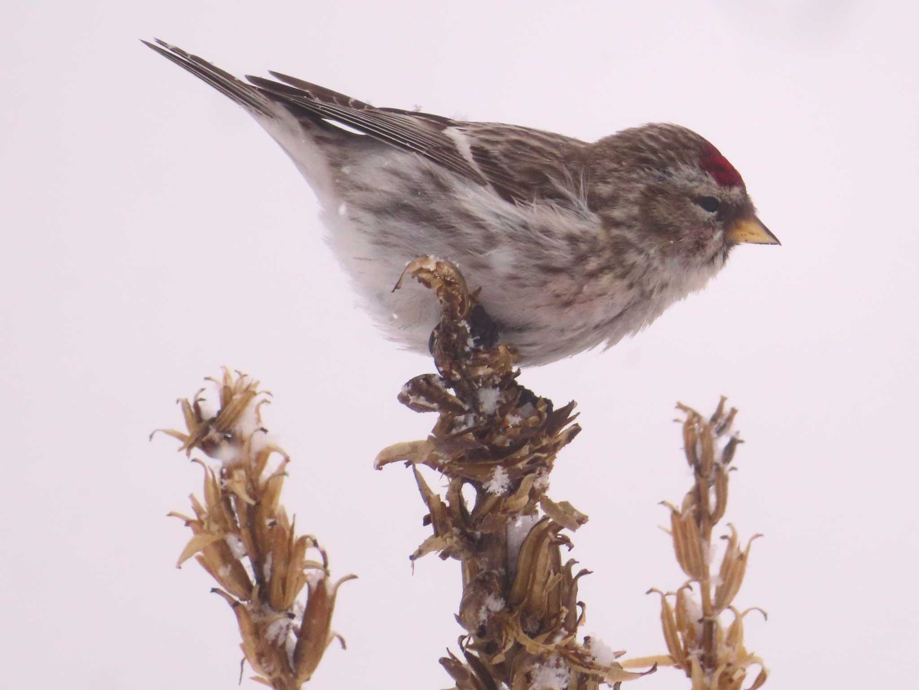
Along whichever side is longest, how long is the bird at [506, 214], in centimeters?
Maybe 12.4cm.

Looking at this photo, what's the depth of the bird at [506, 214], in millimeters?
It's about 253mm away.

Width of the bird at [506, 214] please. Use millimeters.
My estimate is 46mm.

